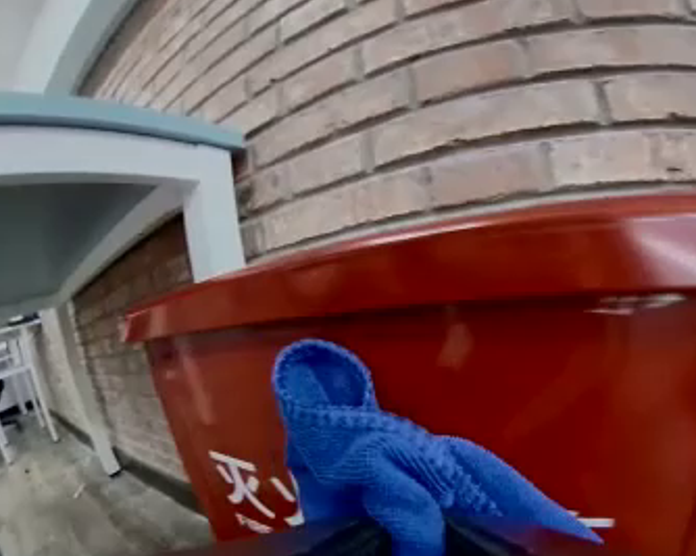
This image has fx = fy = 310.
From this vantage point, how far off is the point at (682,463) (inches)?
1.9
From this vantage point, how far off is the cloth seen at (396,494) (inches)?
3.0
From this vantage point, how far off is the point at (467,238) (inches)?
3.1
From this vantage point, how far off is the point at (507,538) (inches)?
2.3
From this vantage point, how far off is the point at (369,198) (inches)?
14.6
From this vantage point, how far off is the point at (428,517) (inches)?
2.8
